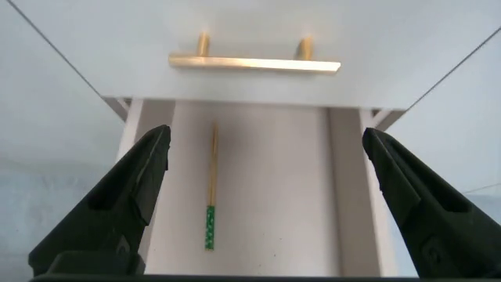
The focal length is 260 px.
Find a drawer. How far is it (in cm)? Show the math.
Pixel: (399, 41)
Endpoints: (63, 54), (466, 54)
Apparent size = 466 - 63 = 403 px
Actual size: about 42.5 cm
Depth = focal length * actual size / apparent size = 260 * 42.5 / 403 = 27.4 cm
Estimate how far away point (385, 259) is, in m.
0.31
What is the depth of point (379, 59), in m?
0.28
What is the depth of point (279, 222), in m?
0.45
